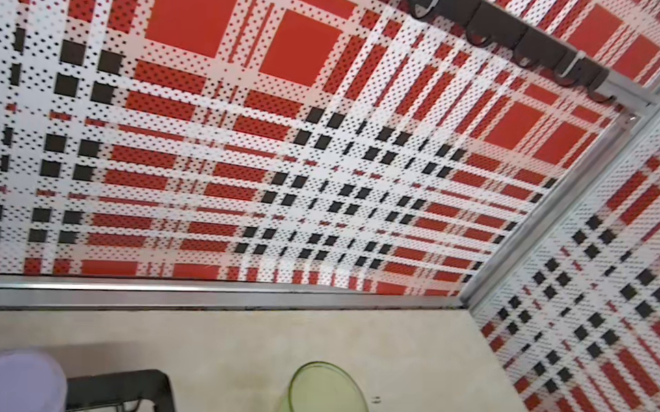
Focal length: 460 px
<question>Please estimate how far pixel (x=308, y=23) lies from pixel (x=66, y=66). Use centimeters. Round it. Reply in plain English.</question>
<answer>My estimate is 23 cm.</answer>
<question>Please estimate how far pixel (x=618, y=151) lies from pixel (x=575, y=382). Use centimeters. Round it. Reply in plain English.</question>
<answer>My estimate is 37 cm.</answer>
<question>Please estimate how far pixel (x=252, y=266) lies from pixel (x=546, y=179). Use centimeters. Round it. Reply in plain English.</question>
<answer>My estimate is 51 cm.</answer>
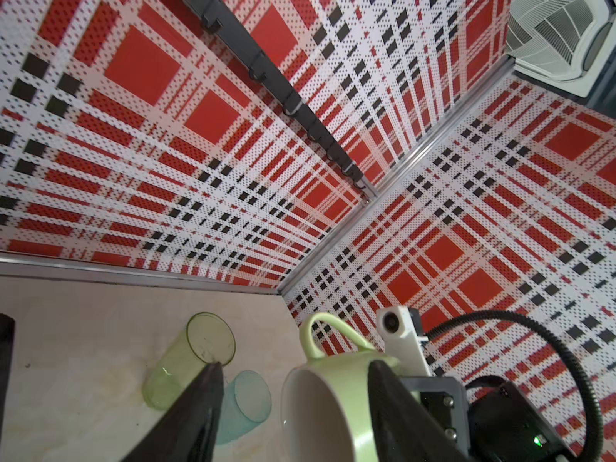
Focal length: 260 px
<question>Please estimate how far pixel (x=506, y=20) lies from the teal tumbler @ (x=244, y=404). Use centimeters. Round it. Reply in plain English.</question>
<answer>My estimate is 97 cm.</answer>
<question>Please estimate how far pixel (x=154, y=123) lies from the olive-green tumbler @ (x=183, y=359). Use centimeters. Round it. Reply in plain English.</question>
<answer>My estimate is 33 cm.</answer>
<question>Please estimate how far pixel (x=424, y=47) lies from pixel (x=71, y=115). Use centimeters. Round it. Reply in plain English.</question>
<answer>My estimate is 65 cm.</answer>
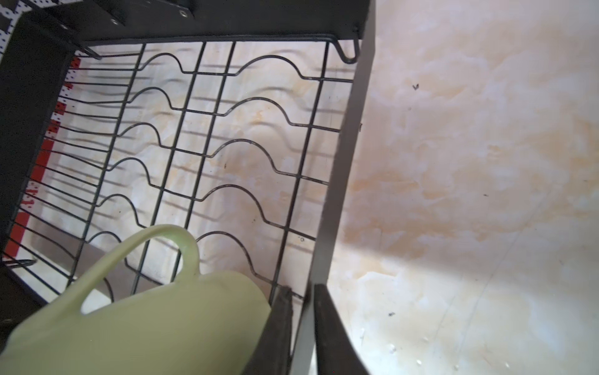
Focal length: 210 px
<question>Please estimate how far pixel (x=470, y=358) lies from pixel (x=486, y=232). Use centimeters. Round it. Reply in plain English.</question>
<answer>My estimate is 7 cm.</answer>
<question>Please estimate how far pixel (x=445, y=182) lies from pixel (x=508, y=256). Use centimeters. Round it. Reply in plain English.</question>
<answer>My estimate is 5 cm.</answer>
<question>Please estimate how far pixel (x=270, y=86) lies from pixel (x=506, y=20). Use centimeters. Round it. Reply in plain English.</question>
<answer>My estimate is 18 cm.</answer>
